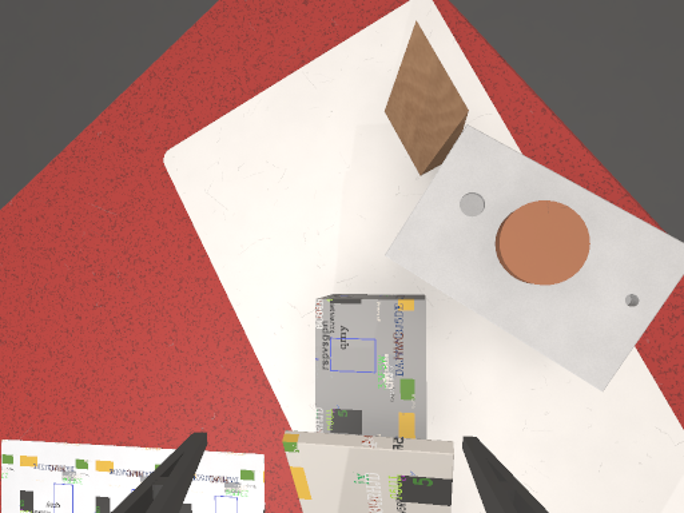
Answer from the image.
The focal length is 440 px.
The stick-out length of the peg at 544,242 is 12 millimeters.
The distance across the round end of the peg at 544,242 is 37 millimeters.
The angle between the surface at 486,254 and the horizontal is 0°.
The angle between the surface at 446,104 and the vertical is 16°.
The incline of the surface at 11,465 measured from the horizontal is 0°.
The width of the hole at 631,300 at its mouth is 6 millimeters.
